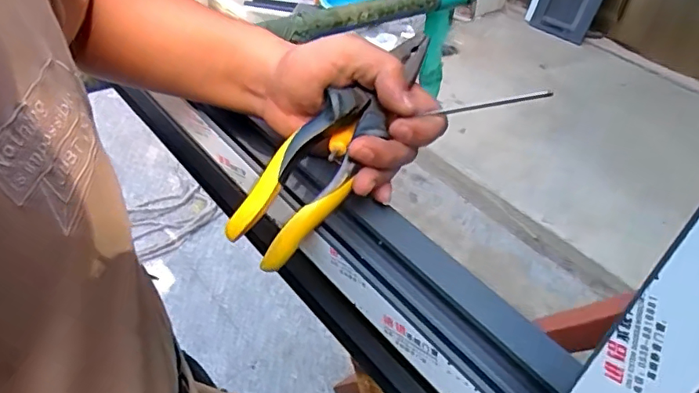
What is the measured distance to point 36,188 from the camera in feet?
0.842

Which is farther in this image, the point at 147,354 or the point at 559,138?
the point at 559,138

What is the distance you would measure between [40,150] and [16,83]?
3.3 cm

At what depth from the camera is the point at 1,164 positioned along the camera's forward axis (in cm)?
23.9

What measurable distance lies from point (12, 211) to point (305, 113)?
0.206 metres

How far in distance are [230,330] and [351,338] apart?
1432 mm

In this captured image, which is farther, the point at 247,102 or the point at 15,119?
the point at 247,102

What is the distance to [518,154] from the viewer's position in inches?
90.30

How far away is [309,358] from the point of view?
1691 mm

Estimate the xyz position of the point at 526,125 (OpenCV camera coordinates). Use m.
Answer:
(0.771, -0.308, 2.277)

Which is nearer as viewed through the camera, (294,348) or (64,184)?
(64,184)

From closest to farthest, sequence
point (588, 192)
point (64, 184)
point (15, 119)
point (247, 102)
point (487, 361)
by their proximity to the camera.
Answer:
1. point (15, 119)
2. point (64, 184)
3. point (487, 361)
4. point (247, 102)
5. point (588, 192)

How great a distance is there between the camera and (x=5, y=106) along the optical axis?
240mm

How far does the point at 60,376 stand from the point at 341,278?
0.177 metres

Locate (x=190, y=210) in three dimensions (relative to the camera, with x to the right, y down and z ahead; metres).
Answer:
(-0.665, 0.057, 2.198)

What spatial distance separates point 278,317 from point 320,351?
0.199m

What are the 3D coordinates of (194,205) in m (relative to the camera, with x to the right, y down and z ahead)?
(-0.656, 0.038, 2.224)

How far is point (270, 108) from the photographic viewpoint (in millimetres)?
413

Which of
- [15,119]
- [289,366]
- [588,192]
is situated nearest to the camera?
[15,119]

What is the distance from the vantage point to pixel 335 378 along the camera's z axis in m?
1.639

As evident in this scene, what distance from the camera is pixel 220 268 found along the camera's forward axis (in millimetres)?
1973

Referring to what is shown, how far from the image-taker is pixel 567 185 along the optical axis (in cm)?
222.3

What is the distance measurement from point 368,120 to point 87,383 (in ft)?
0.795
